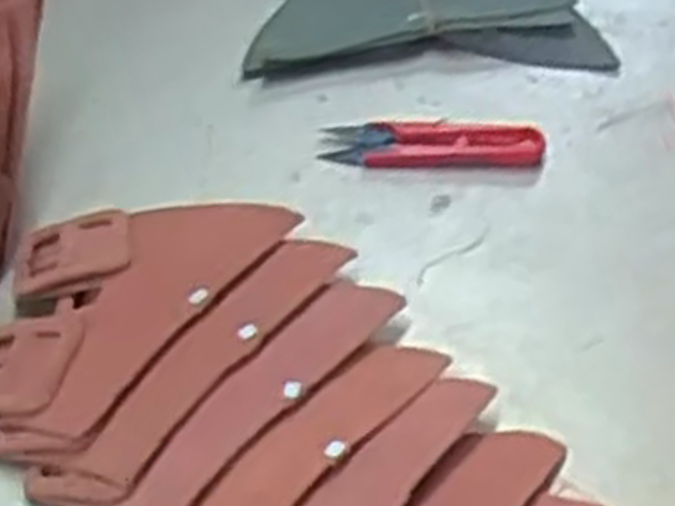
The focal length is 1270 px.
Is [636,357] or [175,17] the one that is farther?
[175,17]

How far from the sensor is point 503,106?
61.0 cm

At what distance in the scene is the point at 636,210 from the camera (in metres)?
0.572

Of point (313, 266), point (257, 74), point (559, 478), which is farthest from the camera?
point (257, 74)

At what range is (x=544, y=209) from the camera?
57.2 centimetres

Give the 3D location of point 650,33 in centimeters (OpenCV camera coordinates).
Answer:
(15.5, -11.0, 64.1)

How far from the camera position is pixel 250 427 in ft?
1.524

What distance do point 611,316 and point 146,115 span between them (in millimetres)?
240

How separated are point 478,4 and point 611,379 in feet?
0.729

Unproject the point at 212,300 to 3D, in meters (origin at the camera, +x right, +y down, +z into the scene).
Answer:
(-0.050, 0.019, 0.501)

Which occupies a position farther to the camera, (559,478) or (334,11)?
(334,11)

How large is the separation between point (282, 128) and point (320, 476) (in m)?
0.206

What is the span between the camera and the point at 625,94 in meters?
0.617

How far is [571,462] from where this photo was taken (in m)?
0.486

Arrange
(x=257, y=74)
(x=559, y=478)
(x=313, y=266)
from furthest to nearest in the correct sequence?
(x=257, y=74), (x=313, y=266), (x=559, y=478)

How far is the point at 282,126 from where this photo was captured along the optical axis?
1.980 ft

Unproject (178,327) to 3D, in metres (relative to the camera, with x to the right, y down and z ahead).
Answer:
(-0.061, 0.029, 0.488)

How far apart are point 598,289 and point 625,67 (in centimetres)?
13.8

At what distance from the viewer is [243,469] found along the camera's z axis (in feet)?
1.480

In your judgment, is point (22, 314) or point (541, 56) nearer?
point (22, 314)

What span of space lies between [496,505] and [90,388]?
15.4cm

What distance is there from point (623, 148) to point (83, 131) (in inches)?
9.95

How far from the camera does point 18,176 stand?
1.799 ft
